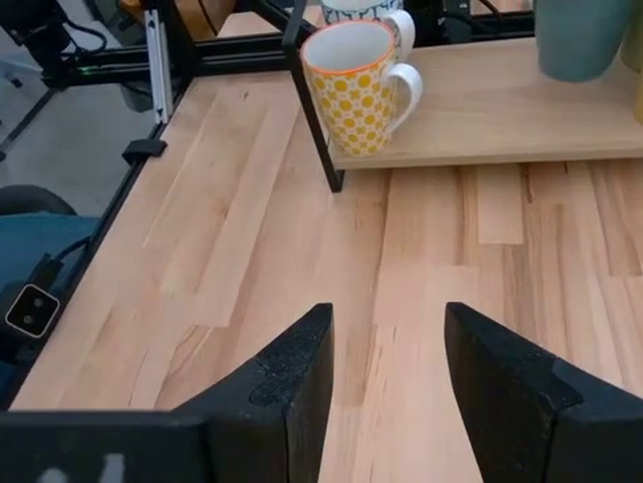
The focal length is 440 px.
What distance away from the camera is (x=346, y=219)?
0.47 meters

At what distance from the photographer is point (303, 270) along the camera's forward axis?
444mm

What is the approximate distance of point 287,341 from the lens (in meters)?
0.08

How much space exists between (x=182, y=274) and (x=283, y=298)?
122 mm

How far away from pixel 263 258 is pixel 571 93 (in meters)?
0.37

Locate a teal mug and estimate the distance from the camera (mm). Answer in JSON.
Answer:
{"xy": [586, 32], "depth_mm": 393}

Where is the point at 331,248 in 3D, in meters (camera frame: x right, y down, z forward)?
(0.011, 0.008, 0.450)

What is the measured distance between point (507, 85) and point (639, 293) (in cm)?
25.3

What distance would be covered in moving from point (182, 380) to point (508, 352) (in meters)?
0.38

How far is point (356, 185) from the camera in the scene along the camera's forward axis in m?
0.49

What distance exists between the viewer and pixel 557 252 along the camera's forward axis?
0.39 metres

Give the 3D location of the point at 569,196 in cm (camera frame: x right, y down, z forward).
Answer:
(25.0, -4.5, 42.0)

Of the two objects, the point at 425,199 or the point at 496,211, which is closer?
the point at 496,211

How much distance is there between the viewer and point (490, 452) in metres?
0.08

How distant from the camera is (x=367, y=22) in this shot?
394mm

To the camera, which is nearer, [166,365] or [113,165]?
[166,365]

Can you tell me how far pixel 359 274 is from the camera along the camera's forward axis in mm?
425

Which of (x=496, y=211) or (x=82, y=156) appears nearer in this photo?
(x=496, y=211)
